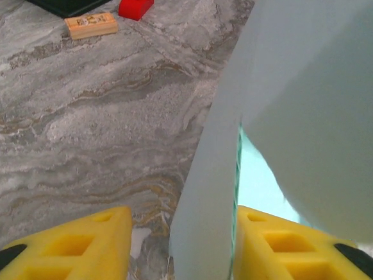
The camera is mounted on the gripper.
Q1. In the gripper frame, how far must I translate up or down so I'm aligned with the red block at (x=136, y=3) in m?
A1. 0.076m up.

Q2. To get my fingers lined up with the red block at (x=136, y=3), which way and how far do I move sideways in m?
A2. 0.059m to the left.

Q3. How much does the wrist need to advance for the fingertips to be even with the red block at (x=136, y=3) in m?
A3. ~0.327m.

